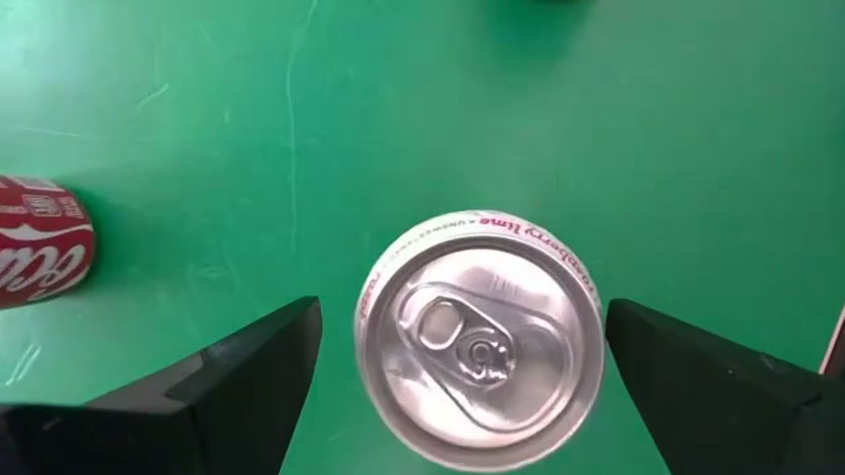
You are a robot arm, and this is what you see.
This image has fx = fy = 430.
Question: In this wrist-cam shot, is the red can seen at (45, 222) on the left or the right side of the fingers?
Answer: left

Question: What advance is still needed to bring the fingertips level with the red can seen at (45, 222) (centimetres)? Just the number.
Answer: 9.3

